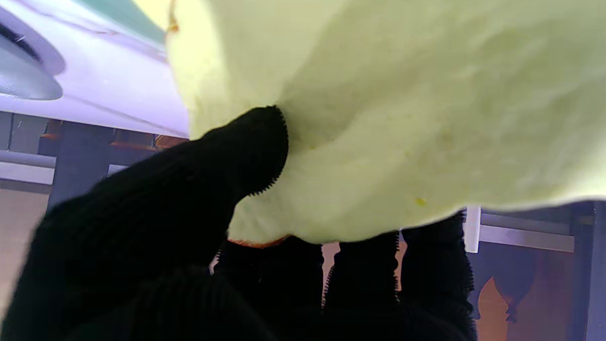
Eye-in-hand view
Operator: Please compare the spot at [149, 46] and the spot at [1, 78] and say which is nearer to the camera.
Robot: the spot at [149, 46]
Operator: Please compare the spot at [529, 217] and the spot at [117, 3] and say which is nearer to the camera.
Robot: the spot at [117, 3]
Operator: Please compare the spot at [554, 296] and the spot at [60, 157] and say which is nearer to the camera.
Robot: the spot at [60, 157]
